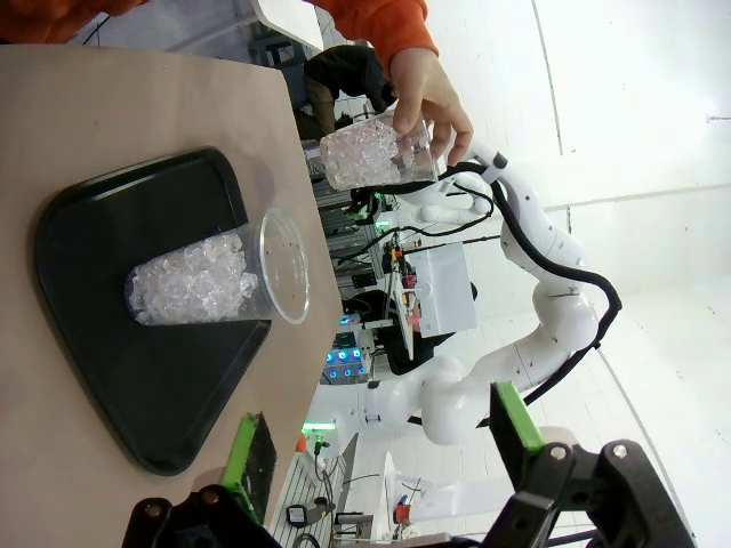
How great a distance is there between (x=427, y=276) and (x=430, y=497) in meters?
1.833

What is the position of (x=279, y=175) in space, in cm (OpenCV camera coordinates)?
(-17.4, -22.3, 71.8)

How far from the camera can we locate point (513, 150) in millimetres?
3706

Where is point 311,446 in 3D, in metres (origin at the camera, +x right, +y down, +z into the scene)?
(-0.147, 0.350, 0.909)

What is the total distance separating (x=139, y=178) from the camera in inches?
13.54

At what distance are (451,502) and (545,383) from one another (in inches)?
19.89

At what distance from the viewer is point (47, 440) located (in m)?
0.211

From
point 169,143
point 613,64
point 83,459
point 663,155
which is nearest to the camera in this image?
point 83,459

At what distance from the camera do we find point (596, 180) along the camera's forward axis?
12.024 ft

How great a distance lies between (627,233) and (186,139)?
453.9cm

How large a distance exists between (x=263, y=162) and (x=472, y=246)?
11.912 feet

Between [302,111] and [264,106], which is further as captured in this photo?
[302,111]

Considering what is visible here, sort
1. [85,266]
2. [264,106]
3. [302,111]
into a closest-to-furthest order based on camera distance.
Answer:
[85,266]
[264,106]
[302,111]

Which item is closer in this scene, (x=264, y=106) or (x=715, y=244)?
(x=264, y=106)

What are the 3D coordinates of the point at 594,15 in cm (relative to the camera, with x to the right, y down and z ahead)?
(209.6, -268.3, 286.7)

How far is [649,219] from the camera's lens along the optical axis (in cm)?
371.2

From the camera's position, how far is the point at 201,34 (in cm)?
88.0

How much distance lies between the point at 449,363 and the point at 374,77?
1.938 metres

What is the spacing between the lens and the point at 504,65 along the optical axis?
3335 millimetres

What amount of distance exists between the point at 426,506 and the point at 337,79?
2304mm

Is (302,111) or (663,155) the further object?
(663,155)

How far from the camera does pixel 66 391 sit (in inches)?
9.40

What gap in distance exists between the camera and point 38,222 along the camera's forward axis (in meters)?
0.226
